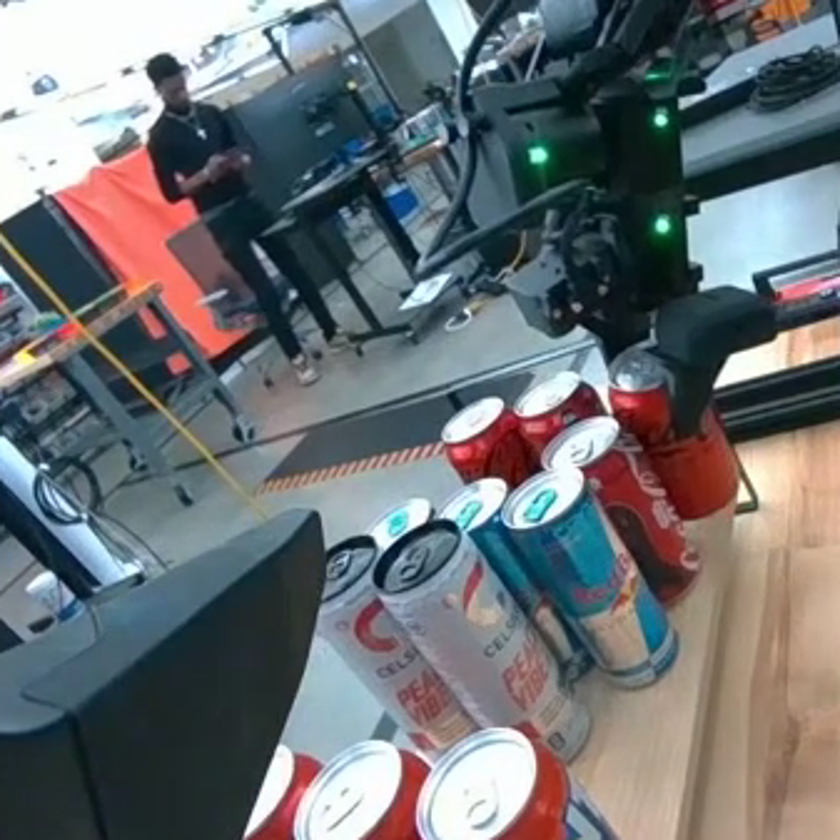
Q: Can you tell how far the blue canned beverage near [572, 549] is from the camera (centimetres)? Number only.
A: 44.0
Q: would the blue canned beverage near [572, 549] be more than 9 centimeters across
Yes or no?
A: No.
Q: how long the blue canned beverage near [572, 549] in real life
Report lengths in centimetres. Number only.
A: 14.1
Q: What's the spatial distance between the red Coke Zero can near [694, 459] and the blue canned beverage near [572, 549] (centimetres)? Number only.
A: 13.8
